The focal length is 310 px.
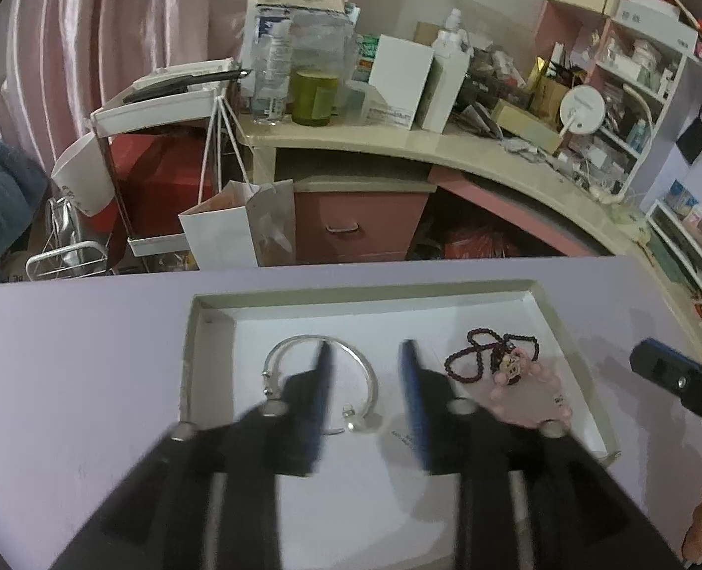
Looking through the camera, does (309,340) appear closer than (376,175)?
Yes

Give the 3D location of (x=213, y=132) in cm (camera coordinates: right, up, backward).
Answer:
(-20.4, 21.9, -37.3)

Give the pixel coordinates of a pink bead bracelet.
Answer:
(547, 378)

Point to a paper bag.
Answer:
(239, 229)

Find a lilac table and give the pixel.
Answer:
(70,349)

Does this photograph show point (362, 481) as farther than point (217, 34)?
No

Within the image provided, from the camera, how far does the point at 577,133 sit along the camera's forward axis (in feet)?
2.049

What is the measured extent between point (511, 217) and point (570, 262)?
255 mm

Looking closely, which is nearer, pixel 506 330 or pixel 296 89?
pixel 506 330

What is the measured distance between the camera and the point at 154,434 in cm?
14.5

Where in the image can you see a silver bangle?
(369,373)

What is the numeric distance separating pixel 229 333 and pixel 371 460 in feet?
0.413

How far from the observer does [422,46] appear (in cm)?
43.4

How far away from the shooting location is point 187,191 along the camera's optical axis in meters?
0.432

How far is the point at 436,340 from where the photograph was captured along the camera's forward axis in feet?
0.739

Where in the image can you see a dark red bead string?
(460,356)

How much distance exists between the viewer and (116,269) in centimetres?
49.4

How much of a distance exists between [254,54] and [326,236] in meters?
0.396

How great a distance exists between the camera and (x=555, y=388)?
205mm

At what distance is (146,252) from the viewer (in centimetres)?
48.1

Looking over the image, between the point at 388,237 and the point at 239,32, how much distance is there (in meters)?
0.659

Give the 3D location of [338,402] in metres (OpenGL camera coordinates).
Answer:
(-0.008, -0.074, -0.184)

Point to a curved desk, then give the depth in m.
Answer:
[419, 139], 0.545 m
